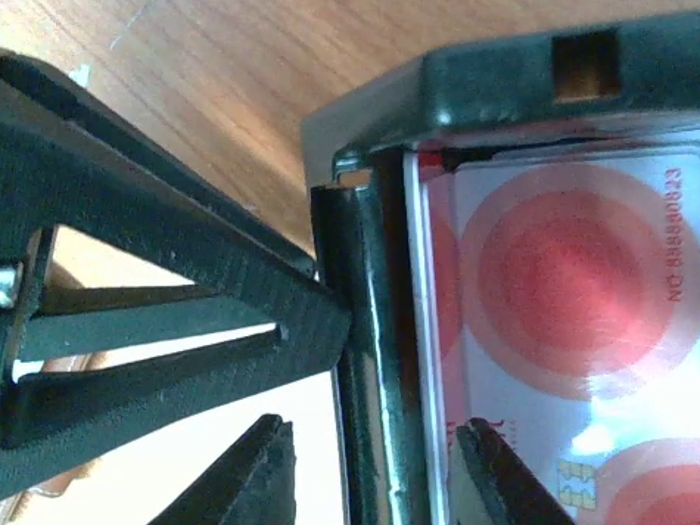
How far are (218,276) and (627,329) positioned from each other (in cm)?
8.7

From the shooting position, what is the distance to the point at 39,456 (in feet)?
0.314

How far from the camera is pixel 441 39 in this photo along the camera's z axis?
0.138 m

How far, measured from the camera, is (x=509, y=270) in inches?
5.27

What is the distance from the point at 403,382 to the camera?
0.367 ft

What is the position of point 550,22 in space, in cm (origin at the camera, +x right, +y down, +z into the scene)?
(4.6, -5.5, 12.8)

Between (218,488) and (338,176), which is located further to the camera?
(338,176)

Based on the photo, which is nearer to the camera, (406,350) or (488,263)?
(406,350)

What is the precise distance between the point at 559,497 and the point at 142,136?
0.420 feet

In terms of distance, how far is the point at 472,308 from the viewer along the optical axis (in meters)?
0.140

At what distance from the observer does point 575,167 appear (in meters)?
0.123

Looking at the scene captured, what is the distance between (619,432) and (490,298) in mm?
41

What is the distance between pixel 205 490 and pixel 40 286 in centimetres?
8.1

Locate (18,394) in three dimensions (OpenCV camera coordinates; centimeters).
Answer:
(-5.7, 2.2, 10.1)

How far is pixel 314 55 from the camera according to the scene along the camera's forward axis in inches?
5.92

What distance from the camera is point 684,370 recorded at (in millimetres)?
119

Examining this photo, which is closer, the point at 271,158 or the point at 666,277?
the point at 666,277
